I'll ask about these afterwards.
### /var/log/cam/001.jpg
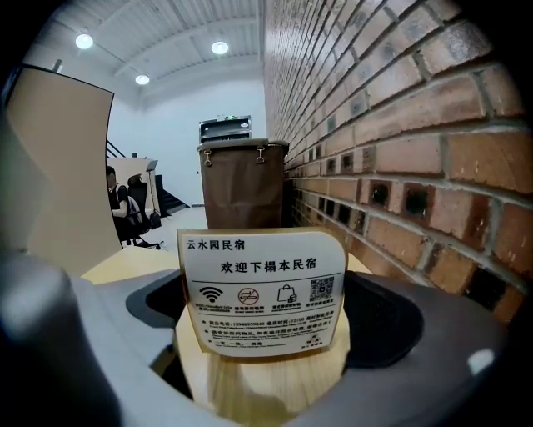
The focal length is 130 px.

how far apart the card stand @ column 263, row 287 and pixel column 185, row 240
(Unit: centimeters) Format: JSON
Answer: {"value_cm": 5.7}
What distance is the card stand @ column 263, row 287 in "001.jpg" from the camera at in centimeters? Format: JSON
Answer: {"value_cm": 7.0}
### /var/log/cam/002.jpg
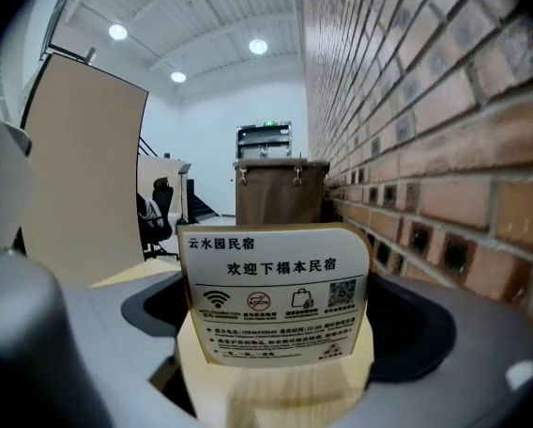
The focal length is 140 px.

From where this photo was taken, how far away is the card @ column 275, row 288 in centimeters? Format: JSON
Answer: {"value_cm": 8.4}
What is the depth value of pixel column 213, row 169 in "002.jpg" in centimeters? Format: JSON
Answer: {"value_cm": 459.5}
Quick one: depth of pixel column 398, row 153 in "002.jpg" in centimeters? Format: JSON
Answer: {"value_cm": 18.8}
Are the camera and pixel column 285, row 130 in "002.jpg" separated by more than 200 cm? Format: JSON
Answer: {"value": true}
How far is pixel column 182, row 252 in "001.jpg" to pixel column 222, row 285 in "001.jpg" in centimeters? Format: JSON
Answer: {"value_cm": 3.3}
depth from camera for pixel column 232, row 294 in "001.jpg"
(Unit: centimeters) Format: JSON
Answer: {"value_cm": 6.8}
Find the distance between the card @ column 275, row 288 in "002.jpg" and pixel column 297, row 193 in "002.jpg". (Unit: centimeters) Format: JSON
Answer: {"value_cm": 47.3}
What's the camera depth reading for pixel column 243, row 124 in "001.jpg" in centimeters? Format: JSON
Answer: {"value_cm": 367.5}
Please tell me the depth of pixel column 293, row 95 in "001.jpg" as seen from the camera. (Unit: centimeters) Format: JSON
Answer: {"value_cm": 57.3}
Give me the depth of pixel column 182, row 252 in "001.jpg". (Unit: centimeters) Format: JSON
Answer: {"value_cm": 7.0}
